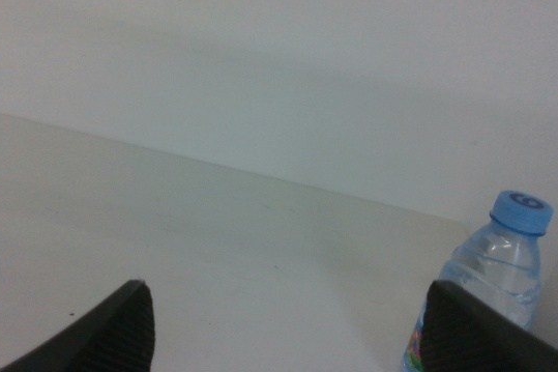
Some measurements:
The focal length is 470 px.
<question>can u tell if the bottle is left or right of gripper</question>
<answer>Right</answer>
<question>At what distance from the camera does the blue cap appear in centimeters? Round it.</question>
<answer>26 centimeters</answer>
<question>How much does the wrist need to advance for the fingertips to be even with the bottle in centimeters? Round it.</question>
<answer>14 centimeters</answer>
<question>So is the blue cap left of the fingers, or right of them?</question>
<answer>Right</answer>
